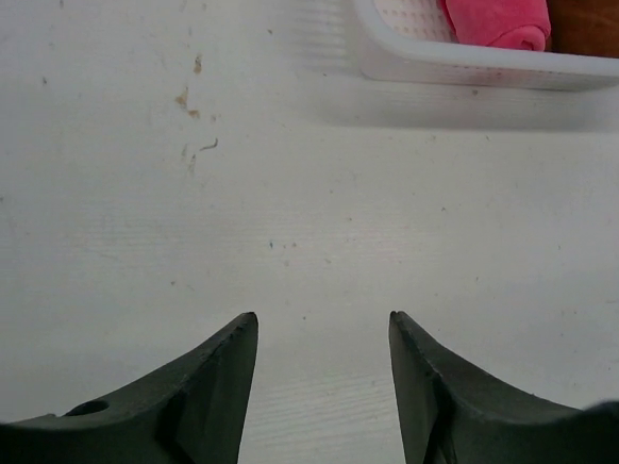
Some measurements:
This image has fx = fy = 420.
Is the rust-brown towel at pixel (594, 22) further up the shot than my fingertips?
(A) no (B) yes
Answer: B
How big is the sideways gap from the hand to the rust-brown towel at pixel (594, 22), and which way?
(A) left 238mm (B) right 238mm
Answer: B
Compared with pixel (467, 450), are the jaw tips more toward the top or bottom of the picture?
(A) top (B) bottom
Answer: A
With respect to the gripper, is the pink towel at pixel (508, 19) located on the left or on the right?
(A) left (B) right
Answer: B
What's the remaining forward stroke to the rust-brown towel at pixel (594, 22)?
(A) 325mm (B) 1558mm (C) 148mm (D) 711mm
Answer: A
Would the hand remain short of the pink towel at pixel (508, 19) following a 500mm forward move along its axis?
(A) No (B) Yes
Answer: A
